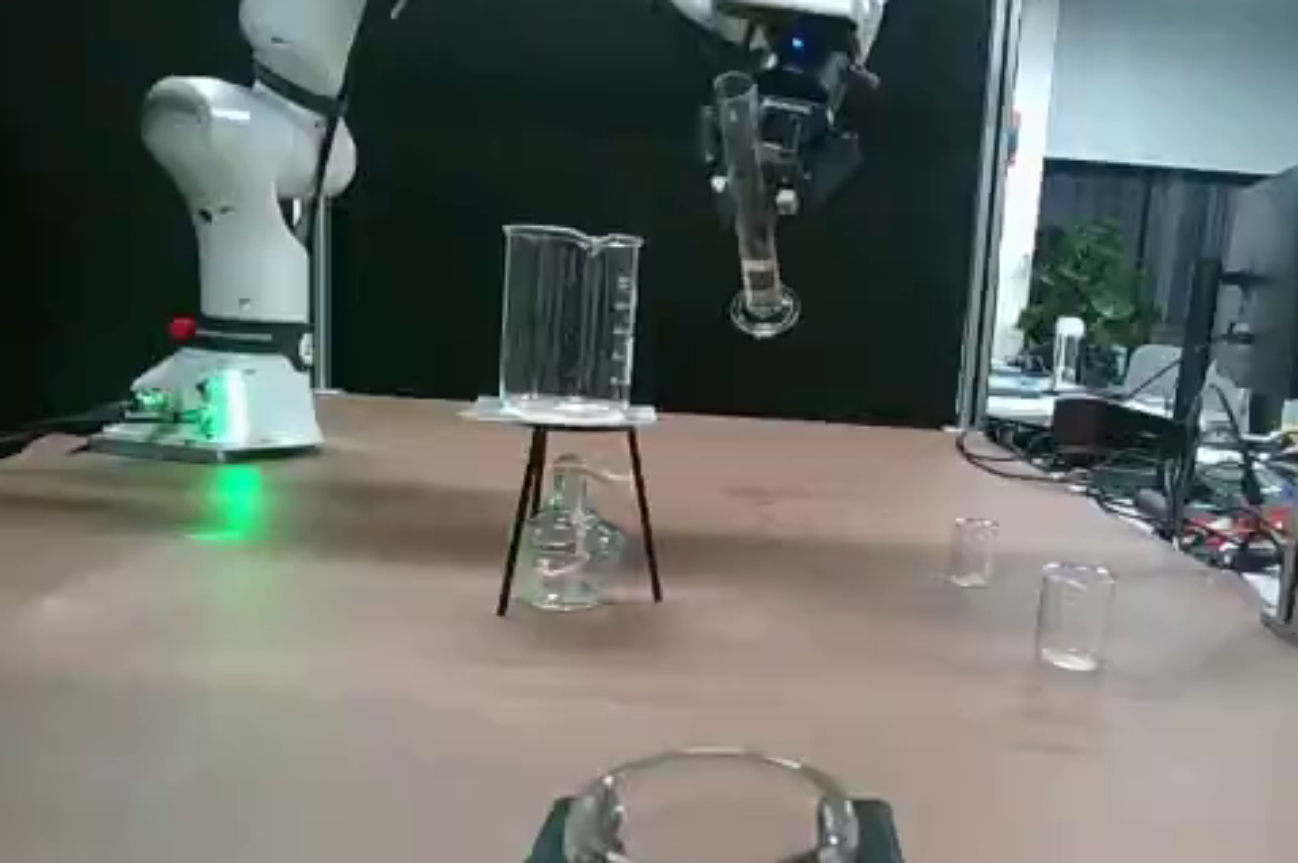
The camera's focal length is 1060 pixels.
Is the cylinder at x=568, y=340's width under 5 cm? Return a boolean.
False
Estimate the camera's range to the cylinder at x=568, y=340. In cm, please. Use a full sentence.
The range from the camera to the cylinder at x=568, y=340 is 69.5 cm.
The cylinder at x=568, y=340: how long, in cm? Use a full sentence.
The actual length of the cylinder at x=568, y=340 is close to 12.4 cm.
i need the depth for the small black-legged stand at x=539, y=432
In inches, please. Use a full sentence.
The camera is separated from the small black-legged stand at x=539, y=432 by 26.3 in.
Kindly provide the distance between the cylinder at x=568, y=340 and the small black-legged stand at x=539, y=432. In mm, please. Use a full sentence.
The Euclidean distance from the cylinder at x=568, y=340 to the small black-legged stand at x=539, y=432 measures 69 mm.
